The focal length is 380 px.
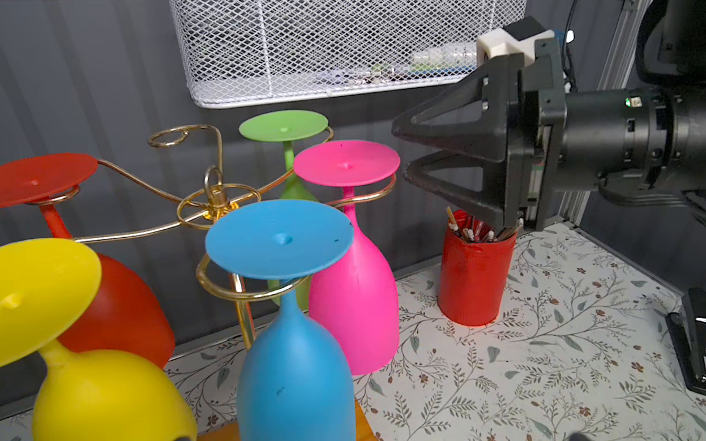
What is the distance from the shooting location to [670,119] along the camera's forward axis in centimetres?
19.6

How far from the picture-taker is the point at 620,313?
0.61m

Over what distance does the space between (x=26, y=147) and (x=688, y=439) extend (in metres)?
0.83

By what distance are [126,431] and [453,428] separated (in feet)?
1.23

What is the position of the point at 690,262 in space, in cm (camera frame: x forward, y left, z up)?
(68.5, -65.2, -7.6)

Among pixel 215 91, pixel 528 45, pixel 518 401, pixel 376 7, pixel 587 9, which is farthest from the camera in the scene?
pixel 587 9

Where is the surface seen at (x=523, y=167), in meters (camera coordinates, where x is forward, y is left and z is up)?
(0.215, -0.099, 0.028)

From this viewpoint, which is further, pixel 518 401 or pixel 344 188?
pixel 518 401

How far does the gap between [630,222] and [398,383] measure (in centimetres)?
63.2

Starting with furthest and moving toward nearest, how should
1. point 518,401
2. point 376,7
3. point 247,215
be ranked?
point 518,401, point 376,7, point 247,215

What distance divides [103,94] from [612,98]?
1.572ft

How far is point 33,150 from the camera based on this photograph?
0.44 meters

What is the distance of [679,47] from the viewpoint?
0.19 metres

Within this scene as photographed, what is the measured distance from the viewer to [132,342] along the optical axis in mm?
314

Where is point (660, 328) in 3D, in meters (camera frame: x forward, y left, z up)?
(0.583, -0.507, -0.165)

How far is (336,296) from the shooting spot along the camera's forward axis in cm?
29.5

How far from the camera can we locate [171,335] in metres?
0.36

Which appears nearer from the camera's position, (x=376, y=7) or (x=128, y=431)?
(x=128, y=431)

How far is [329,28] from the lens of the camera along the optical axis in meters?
0.40

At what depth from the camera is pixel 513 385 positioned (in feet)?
1.68

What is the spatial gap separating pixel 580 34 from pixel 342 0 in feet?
1.68

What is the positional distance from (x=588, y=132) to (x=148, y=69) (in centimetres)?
44.2

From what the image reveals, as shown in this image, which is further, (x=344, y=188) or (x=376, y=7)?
(x=376, y=7)
